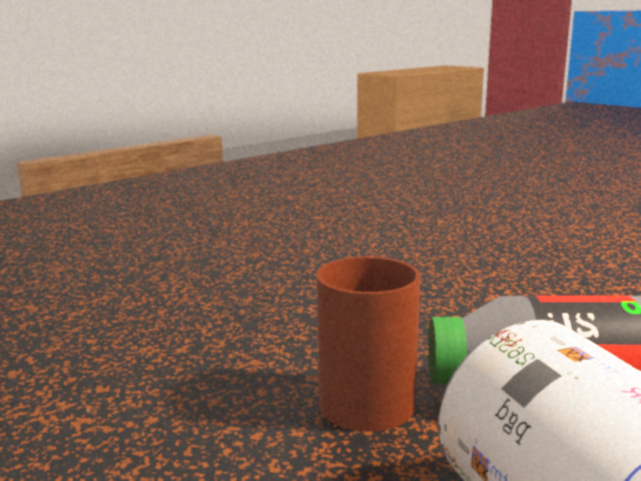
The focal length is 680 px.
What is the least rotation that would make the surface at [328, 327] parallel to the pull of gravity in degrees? about 0°
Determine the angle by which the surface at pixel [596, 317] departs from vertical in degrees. about 63°
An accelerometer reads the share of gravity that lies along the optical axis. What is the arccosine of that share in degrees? about 72°
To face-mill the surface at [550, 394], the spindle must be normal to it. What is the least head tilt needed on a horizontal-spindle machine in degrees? about 59°
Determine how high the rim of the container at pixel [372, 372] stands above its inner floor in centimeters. about 6.2cm
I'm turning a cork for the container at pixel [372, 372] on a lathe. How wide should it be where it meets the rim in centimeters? about 4.1cm
